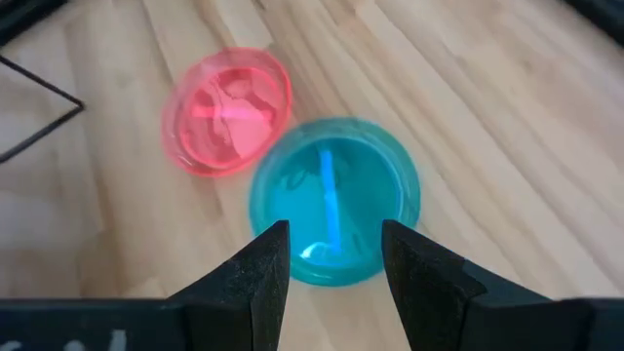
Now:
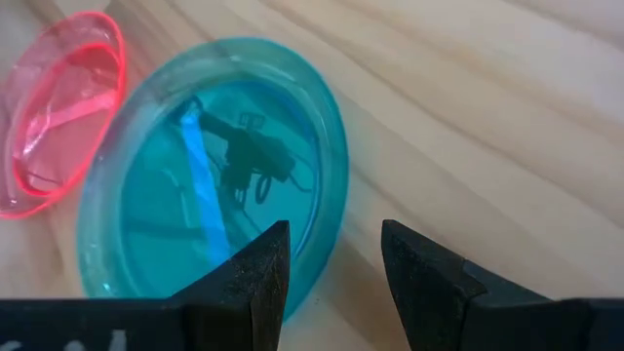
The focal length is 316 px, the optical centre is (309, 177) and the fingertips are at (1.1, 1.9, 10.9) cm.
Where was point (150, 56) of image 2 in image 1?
[307, 110]
